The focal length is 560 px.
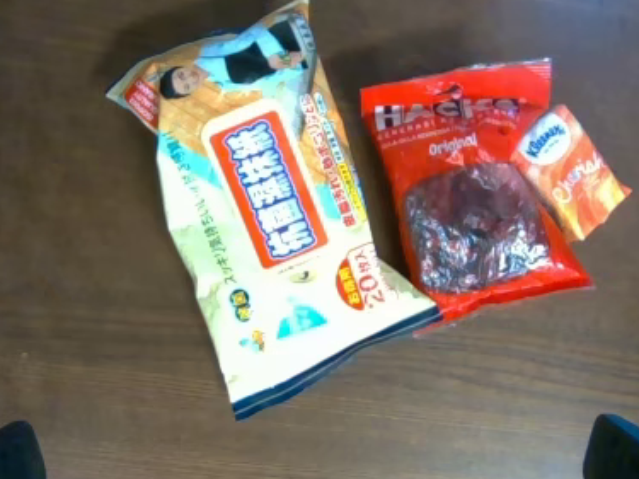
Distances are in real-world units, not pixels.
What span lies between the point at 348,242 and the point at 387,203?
0.183ft

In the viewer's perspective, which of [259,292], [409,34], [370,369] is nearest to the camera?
[259,292]

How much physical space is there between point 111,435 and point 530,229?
0.281m

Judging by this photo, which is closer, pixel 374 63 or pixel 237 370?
pixel 237 370

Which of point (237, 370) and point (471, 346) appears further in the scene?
point (471, 346)

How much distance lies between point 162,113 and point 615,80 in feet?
1.023

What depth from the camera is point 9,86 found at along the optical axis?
1.146 feet

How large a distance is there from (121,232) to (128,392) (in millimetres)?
99

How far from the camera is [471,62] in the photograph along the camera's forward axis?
1.255ft

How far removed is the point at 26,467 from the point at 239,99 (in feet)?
0.836

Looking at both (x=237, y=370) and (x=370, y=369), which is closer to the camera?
(x=237, y=370)

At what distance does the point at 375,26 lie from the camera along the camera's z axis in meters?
0.378

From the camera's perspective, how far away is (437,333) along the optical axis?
36.2 centimetres

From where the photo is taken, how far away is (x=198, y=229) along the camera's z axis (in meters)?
0.326

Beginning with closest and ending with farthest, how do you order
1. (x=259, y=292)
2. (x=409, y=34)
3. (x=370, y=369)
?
1. (x=259, y=292)
2. (x=370, y=369)
3. (x=409, y=34)

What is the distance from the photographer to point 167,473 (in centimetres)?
33.5

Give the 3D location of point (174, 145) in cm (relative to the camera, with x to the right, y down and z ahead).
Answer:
(-8.3, -5.3, 31.7)

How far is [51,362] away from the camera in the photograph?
335 mm

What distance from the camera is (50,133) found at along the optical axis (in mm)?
349

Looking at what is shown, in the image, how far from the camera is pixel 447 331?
1.190ft

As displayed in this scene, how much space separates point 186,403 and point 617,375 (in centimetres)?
28.7

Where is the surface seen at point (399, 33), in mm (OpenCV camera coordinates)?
(54, -140, 380)

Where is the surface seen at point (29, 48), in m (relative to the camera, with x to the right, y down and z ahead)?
(-0.185, -0.122, 0.353)
